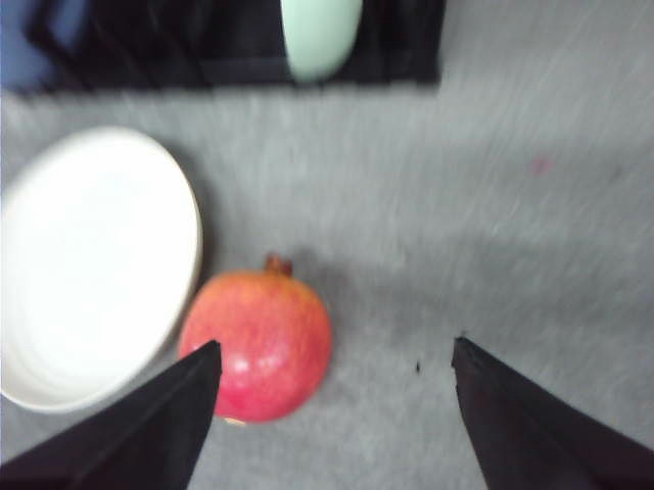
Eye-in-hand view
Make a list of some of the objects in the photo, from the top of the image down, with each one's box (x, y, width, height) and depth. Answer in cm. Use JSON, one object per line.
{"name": "light green object", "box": [281, 0, 81, 82], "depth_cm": 22.5}
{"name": "dark blue object", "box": [2, 0, 444, 91], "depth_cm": 36.4}
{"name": "white bowl", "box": [0, 128, 201, 284], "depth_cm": 35.1}
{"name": "red pomegranate", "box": [179, 254, 152, 169], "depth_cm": 21.2}

